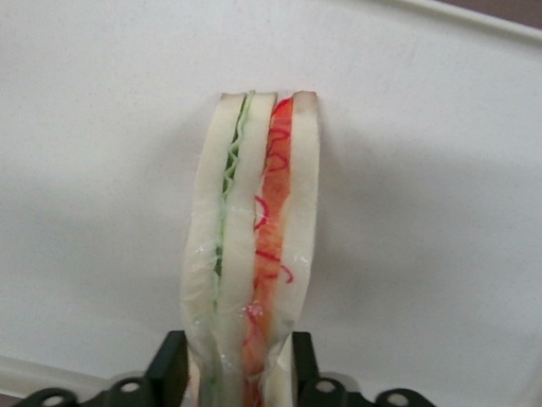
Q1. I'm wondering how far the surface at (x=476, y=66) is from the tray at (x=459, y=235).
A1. 8.3cm

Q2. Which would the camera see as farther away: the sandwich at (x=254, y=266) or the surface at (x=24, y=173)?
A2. the surface at (x=24, y=173)

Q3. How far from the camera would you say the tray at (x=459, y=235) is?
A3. 21.3cm

